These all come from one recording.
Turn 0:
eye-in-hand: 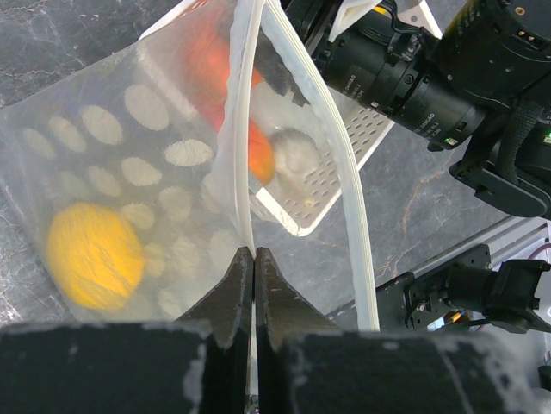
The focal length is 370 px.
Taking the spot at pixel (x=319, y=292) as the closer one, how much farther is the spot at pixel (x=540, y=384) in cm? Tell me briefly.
Just about 29 cm.
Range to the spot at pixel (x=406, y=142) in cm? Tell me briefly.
Maybe 52 cm.
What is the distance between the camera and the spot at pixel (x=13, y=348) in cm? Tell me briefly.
It's 3 cm away.
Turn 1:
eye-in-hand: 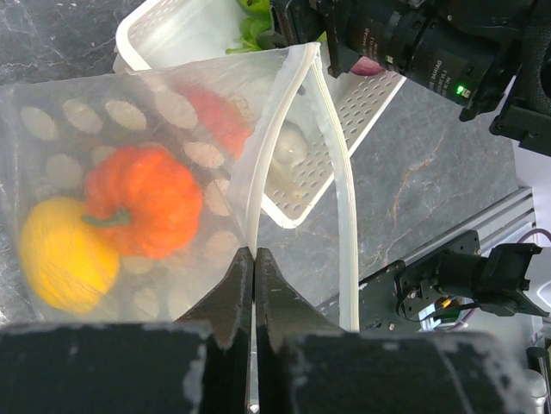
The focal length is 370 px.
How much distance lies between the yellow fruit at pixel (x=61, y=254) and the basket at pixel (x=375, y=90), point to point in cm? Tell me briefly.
~34 cm
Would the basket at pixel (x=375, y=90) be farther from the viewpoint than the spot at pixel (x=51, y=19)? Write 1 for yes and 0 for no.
1
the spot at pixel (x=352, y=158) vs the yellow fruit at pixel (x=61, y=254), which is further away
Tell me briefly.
Probably the spot at pixel (x=352, y=158).
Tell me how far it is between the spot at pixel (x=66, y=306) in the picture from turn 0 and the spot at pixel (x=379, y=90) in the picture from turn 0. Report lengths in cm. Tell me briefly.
It comes to 30 cm.
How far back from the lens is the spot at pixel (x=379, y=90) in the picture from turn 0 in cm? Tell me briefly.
About 24 cm.
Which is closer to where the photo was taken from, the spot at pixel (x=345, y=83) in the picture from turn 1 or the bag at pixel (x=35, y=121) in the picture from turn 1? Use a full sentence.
That's the bag at pixel (x=35, y=121) in the picture from turn 1.
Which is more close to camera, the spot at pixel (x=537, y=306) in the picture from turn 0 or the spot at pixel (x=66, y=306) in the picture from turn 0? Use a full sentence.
The nearer one is the spot at pixel (x=66, y=306) in the picture from turn 0.
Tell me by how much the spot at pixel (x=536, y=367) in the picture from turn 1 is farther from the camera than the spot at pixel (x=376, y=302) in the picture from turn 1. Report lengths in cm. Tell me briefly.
22 cm farther.
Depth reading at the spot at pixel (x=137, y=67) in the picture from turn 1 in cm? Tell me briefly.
The depth is 25 cm.
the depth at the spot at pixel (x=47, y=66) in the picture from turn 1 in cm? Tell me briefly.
The depth is 29 cm.
